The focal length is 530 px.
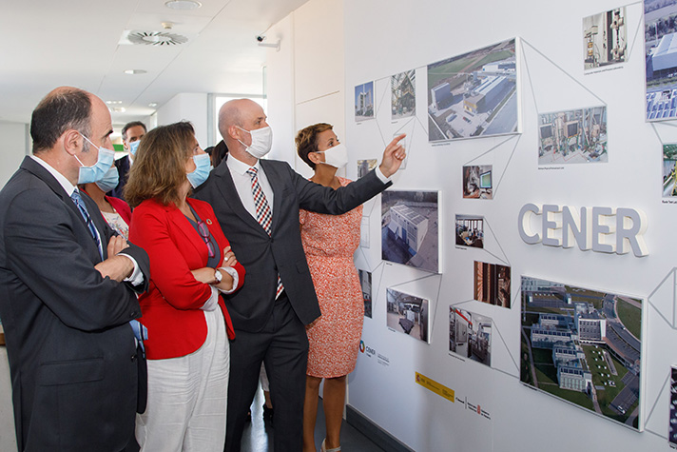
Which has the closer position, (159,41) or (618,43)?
(618,43)

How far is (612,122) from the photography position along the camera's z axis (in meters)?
1.77

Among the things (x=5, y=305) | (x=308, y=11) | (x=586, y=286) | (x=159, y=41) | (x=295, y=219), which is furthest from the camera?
(x=159, y=41)

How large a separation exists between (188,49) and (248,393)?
475cm

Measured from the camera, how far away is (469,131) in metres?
2.39

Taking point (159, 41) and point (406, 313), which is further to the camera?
point (159, 41)

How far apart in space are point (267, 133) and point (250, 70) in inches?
203

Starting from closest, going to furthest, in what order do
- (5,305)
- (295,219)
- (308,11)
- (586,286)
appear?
(5,305), (586,286), (295,219), (308,11)

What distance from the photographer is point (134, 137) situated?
4.27 metres

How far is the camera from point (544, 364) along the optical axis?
204cm

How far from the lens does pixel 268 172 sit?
103 inches

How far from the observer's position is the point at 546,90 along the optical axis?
6.59 feet

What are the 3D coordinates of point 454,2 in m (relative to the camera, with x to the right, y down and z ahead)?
(0.55, -1.05, 2.47)

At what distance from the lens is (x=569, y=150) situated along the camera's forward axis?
193 cm

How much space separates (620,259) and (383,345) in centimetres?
173

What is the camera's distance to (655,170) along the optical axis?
1.66 m

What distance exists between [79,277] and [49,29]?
461 cm

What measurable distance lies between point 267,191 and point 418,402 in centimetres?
141

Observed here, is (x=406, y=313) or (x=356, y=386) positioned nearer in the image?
(x=406, y=313)

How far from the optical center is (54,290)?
1.49 meters

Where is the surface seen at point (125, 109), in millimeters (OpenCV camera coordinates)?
(-4895, -2660, 12062)

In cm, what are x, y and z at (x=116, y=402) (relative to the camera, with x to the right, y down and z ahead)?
(-70, 55, 165)

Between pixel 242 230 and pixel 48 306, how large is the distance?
3.41 feet
